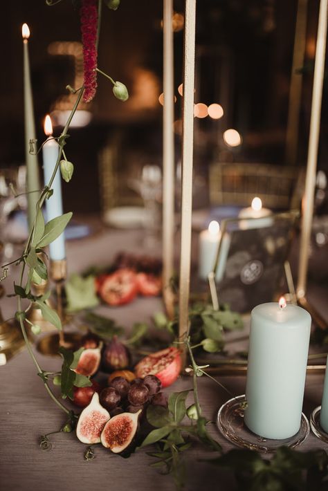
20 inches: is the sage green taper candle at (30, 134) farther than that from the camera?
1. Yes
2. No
1.
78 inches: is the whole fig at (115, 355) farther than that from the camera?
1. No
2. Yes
1.
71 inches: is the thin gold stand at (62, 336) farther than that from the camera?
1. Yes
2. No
2.
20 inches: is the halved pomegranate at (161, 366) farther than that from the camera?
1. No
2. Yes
2.
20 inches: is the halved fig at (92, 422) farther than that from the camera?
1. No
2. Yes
2.
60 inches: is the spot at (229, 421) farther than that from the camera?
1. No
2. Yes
1.
